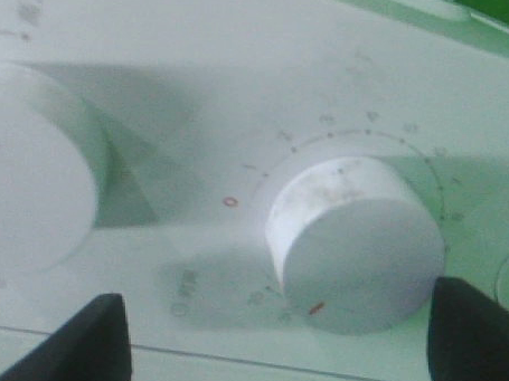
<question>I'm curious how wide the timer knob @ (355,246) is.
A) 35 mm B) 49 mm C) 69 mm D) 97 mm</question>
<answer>A)</answer>
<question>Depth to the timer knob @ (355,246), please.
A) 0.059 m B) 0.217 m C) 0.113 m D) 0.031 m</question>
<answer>C)</answer>
